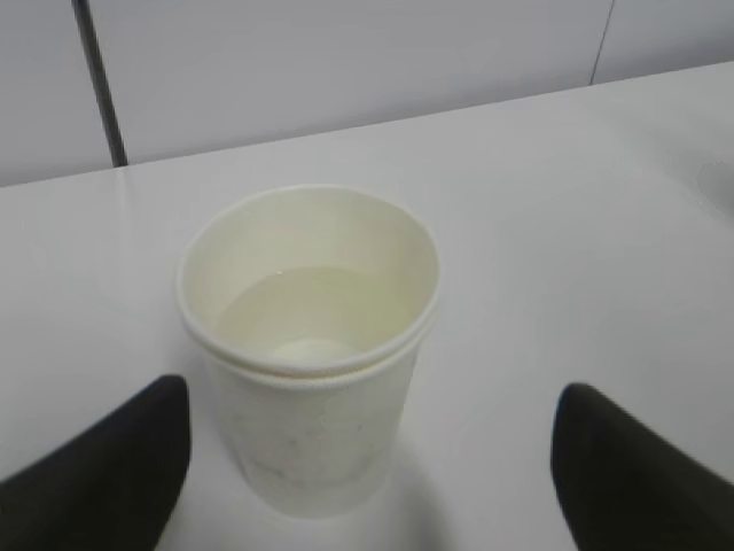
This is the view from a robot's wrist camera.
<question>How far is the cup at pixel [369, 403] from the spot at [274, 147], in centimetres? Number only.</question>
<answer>27.1</answer>
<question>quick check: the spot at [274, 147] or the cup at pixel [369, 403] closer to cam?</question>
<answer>cup at pixel [369, 403]</answer>
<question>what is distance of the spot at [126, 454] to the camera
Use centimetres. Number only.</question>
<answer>9.1</answer>
